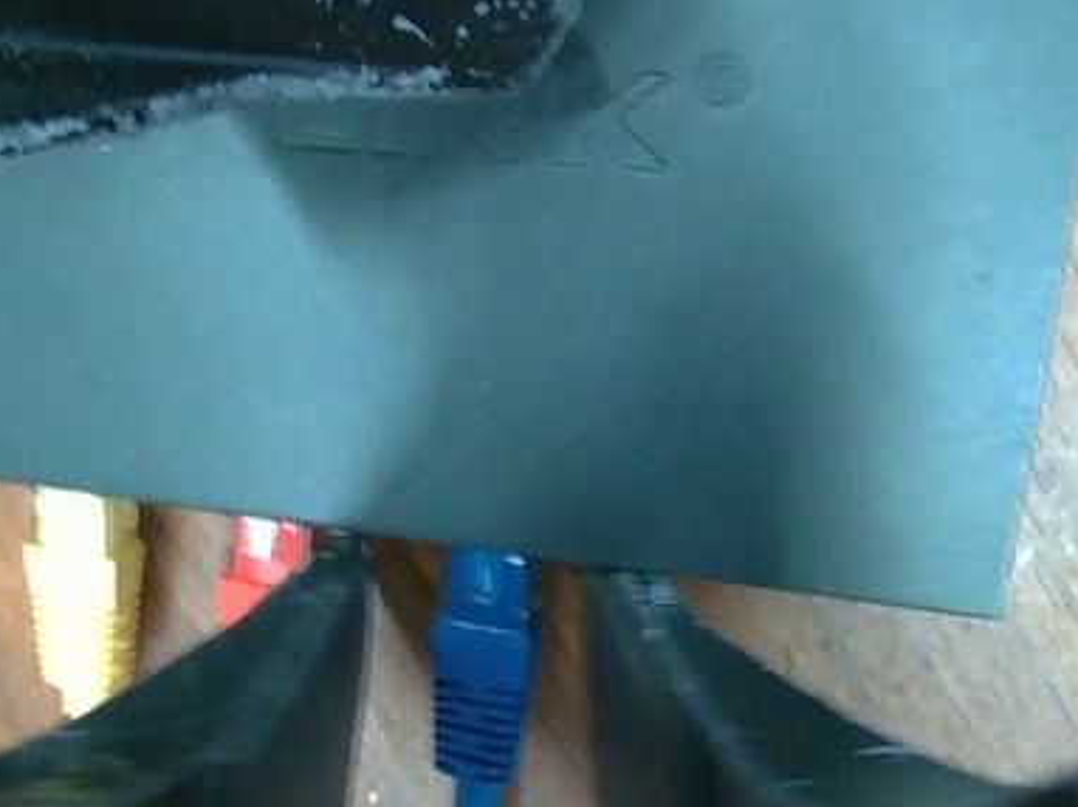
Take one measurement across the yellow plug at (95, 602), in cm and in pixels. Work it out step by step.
Actual size ≈ 1.5 cm
Edges: (32, 602), (139, 602)
Size in pixels = 139 − 32 = 107 px
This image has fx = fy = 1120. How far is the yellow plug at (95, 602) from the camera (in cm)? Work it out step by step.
Depth = focal length × actual size / size in pixels = 1120 × 1.5 / 107 = 15.7 cm
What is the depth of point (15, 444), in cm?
13.9
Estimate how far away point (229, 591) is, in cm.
15.3
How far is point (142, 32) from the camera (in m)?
0.078
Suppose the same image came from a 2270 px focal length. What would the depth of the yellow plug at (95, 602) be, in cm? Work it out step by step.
Depth = focal length × actual size / size in pixels = 2270 × 1.5 / 107 = 31.8 cm
